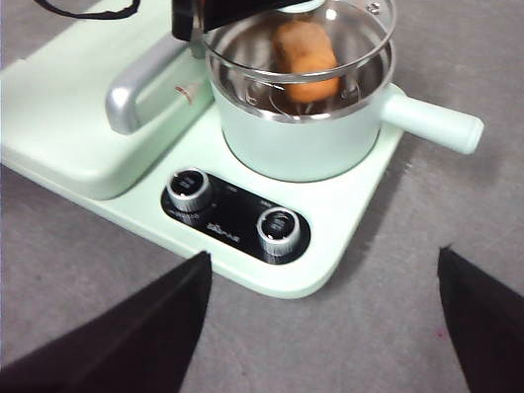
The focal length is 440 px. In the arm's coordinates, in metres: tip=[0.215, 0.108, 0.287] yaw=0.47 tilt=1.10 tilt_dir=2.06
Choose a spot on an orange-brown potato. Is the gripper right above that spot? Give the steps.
Orange-brown potato: at (307, 58)
Going straight down, the gripper lands: below the image
Error right in the image ≈ -0.019 m
Error up in the image ≈ 0.244 m
Image right, in the arm's axes = (cos(yaw), sin(yaw)) = (cos(0.47), sin(0.47)) = (0.892, 0.453)
Image up, in the arm's axes = (-sin(yaw), cos(yaw)) = (-0.453, 0.892)
Move = error right · image right + error up · image up = -0.019 · (0.892, 0.453) + 0.244 · (-0.453, 0.892) = (-0.127, 0.209) m
Goal = tip + move = (0.215, 0.108) + (-0.127, 0.209) = (0.088, 0.317) m
Length of the move = √((-0.127)² + 0.209²) = 0.245 m
Lined up (within 0.02 m)? 0.245 ≥ 0.02, so no
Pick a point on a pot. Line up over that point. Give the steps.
Pot: at (298, 133)
Going straight down, the gripper lands: below the image
Error right in the image ≈ -0.025 m
Error up in the image ≈ 0.180 m
Image right, in the arm's axes = (cos(yaw), sin(yaw)) = (cos(0.47), sin(0.47)) = (0.892, 0.453)
Image up, in the arm's axes = (-sin(yaw), cos(yaw)) = (-0.453, 0.892)
Move = error right · image right + error up · image up = -0.025 · (0.892, 0.453) + 0.180 · (-0.453, 0.892) = (-0.104, 0.149) m
Goal = tip + move = (0.215, 0.108) + (-0.104, 0.149) = (0.111, 0.257) m
Length of the move = √((-0.104)² + 0.149²) = 0.182 m
Already lined up (within 0.02 m)? 0.182 ≥ 0.02, so no
